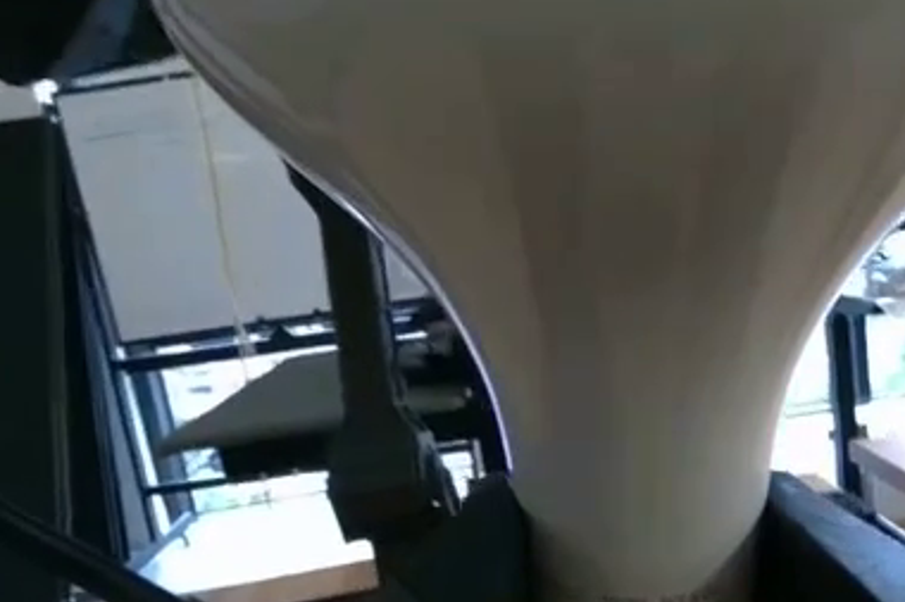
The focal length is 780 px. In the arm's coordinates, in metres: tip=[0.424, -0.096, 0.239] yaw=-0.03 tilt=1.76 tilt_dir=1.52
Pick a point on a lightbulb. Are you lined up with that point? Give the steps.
Lightbulb: at (634, 127)
Spot straight below the gripper: below the image
Offset right in the image: about 0.000 m
Offset up in the image: about -0.041 m, ignoring height (the point only appears above the landing spot because of the viewpoint)
Image right, in the arm's axes = (cos(yaw), sin(yaw)) = (cos(-0.03), sin(-0.03)) = (1.000, -0.030)
Image up, in the arm's axes = (-sin(yaw), cos(yaw)) = (0.030, 1.000)
Move = offset right * image right + offset up * image up = 0.000 * (1.000, -0.030) + (-0.041) * (0.030, 1.000) = (-0.001, -0.041) m
Goal = tip + move = (0.424, -0.096) + (-0.001, -0.041) = (0.423, -0.137) m
Length of the move = sqrt((-0.001)^2 + (-0.041)^2) = 0.041 m
Lined up (within 0.02 m)? 0.041 >= 0.02, so no
